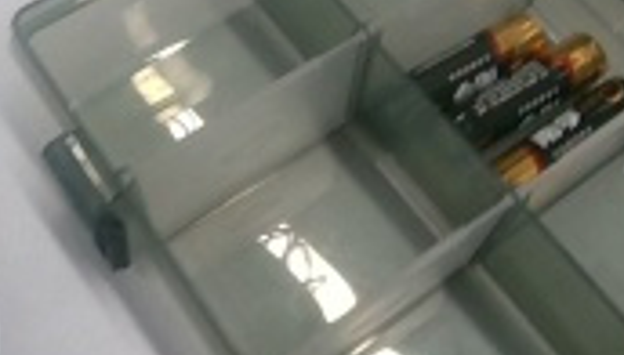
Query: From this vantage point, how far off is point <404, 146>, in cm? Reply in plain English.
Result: The camera sees point <404, 146> at a depth of 19.4 cm.
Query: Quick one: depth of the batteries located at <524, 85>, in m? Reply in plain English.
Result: The depth of the batteries located at <524, 85> is 0.204 m.
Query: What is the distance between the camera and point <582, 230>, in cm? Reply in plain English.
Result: The camera sees point <582, 230> at a depth of 20.1 cm.
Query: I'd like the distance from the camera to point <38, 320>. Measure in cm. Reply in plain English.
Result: Relative to the camera, point <38, 320> sits at a depth of 18.7 cm.
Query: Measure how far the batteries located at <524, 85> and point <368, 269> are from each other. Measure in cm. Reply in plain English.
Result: The real-world distance between the batteries located at <524, 85> and point <368, 269> is approximately 6.2 cm.
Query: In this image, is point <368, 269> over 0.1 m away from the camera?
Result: Yes
